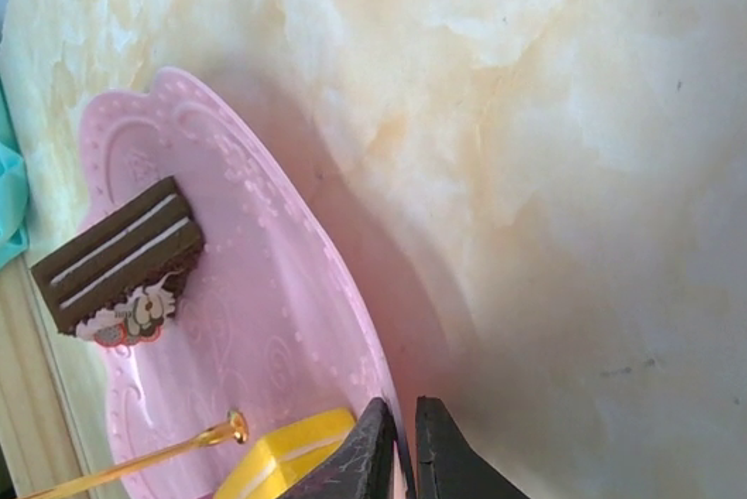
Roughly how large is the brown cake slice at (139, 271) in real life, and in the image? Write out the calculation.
Actual span: about 6.8 cm
Opposite edges: (56, 327), (201, 230)
Span in pixels = sqrt((201 - 56)^2 + (327 - 230)^2) = 174 px
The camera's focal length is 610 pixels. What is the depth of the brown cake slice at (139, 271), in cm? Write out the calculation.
Distance = focal length * actual span / span in pixels = 610 * 6.8 / 174 = 23.8 cm
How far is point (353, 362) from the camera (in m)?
0.173
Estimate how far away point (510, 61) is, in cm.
11.6
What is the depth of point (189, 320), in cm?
26.0
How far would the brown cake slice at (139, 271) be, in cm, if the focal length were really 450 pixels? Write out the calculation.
Distance = focal length * actual span / span in pixels = 450 * 6.8 / 174 = 17.6 cm
